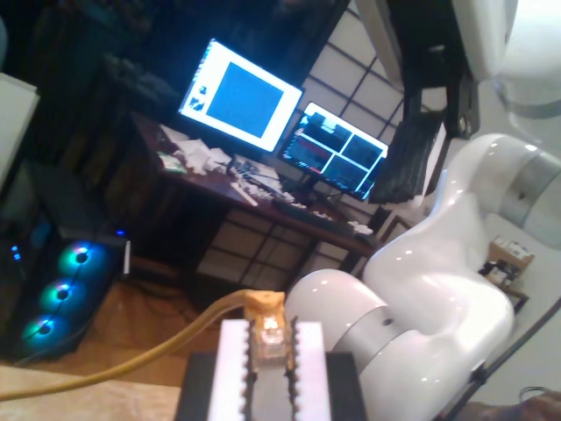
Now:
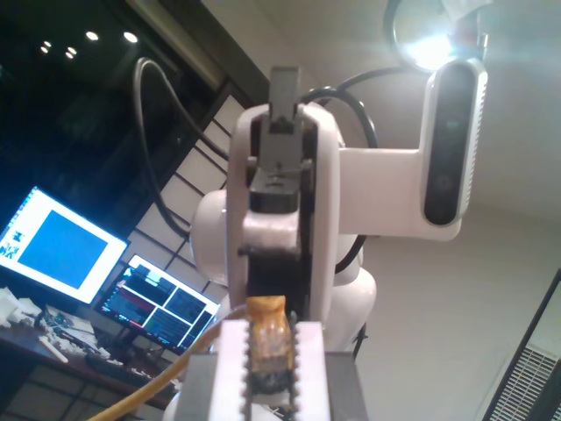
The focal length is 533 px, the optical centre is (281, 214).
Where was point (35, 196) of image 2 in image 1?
[214, 48]
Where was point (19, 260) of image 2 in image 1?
[207, 113]
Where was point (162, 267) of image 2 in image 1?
[337, 113]
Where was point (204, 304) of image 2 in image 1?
[380, 150]
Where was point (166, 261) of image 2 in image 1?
[340, 108]
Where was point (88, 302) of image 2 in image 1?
[271, 150]
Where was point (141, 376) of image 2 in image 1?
[322, 218]
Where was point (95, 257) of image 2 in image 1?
[274, 106]
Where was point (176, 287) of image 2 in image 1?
[352, 133]
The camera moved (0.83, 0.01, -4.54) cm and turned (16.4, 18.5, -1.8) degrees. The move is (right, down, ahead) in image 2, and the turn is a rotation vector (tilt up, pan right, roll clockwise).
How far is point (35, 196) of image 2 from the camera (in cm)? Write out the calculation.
In image 1: (214, 48)
Lens distortion: small
Corrected for the turn = (214, 48) rotated by (-16.4, -18.5, 1.8) degrees = (35, 194)
Disparity in y = 194 − 196 = -2 px, too small to triangulate
Depth by eye ≈ 197.5 cm
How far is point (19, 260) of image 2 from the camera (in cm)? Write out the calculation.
In image 1: (207, 113)
Lens distortion: small
Corrected for the turn = (207, 113) rotated by (-16.4, -18.5, 1.8) degrees = (19, 260)
Disparity in x = 19 − 19 = 0 px, too small to triangulate
Depth by eye ≈ 198.7 cm
